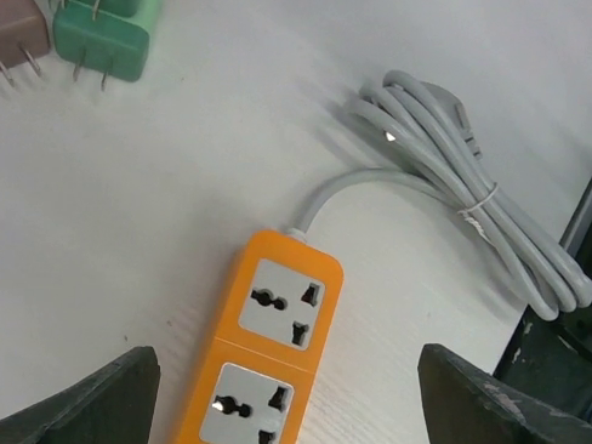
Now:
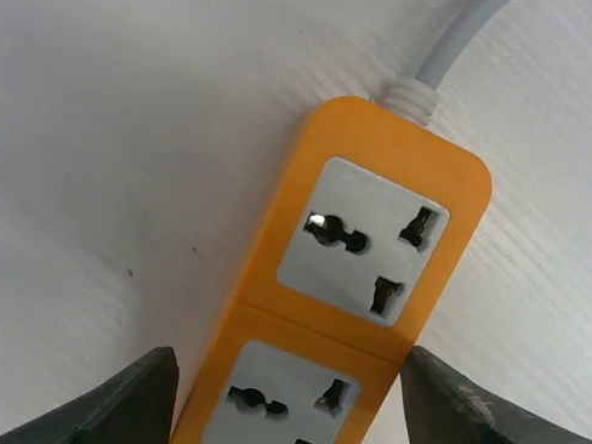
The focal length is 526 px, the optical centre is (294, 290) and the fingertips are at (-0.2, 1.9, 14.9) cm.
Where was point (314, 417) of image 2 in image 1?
[269, 413]
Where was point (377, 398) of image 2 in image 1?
[305, 397]
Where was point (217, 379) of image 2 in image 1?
[207, 390]
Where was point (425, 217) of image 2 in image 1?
[312, 289]
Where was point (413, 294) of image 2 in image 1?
[313, 331]
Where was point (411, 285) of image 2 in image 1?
[312, 326]
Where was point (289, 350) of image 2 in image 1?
[249, 368]
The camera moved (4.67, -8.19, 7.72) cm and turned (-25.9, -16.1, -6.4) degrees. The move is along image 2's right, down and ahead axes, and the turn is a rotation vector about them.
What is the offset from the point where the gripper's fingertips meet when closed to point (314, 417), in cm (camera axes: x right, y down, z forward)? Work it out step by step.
In image 1: (269, 413)
Lens distortion: small
Corrected for the turn = (269, 413) rotated by (25.9, 16.1, 6.4) degrees = (421, 175)
Disparity in y = 175 - 417 = -242 px
Pixels from centre = 175 - 290 = -115 px
Depth = (focal length * move down - pixels from centre * move ahead) / disparity = (526 * (-8.19) - (-115) * 7.72) / (-242) = (-4307.94 - (-887.8)) / (-242) = -3420.14 / (-242) = 14.1 cm
Right of the camera = (x - centre x) * depth / focal length = (314 - 294) * 14.1 / 526 = 0.5 cm
Down from the camera = (y - centre y) * depth / focal length = (417 - 290) * 14.1 / 526 = 3.4 cm
Offset = (right, down, depth) - fingertips = (0.5, 3.4, 14.1) - (-0.2, 1.9, 14.9) = (0.7, 1.5, -0.8) cm
Between the fingers? yes
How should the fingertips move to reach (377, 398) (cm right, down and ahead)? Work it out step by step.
In image 1: (305, 397)
Lens distortion: small
Corrected for the turn = (305, 397) rotated by (25.9, 16.1, 6.4) degrees = (462, 163)
Disparity in y = 163 - 398 = -235 px
Pixels from centre = 163 - 290 = -127 px
Depth = (focal length * move down - pixels from centre * move ahead) / disparity = (526 * (-8.19) - (-127) * 7.72) / (-235) = (-4307.94 - (-980.44)) / (-235) = -3327.5 / (-235) = 14.2 cm
Right of the camera = (x - centre x) * depth / focal length = (377 - 294) * 14.2 / 526 = 2.2 cm
Down from the camera = (y - centre y) * depth / focal length = (398 - 290) * 14.2 / 526 = 2.9 cm
Offset = (right, down, depth) - fingertips = (2.2, 2.9, 14.2) - (-0.2, 1.9, 14.9) = (2.4, 1.0, -0.7) cm
Between the fingers? maybe
